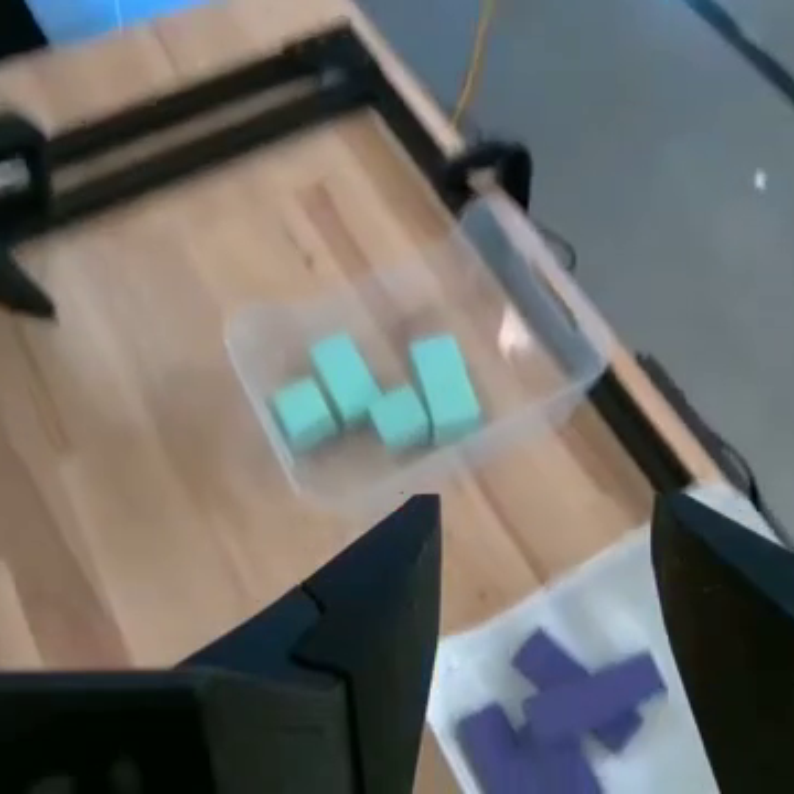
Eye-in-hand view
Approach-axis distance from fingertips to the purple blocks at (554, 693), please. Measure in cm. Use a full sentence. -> Along where the gripper points, the separation between its tips and the purple blocks at (554, 693) is 20.9 centimetres.
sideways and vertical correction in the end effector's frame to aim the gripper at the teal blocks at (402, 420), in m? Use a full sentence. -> To center the teal blocks at (402, 420) on the tool axis, the gripper moves 0.063 metres to the left and 0.109 metres down.
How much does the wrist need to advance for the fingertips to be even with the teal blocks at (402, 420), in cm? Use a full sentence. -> To be level with the teal blocks at (402, 420), the gripper must still advance 30.6 centimetres.
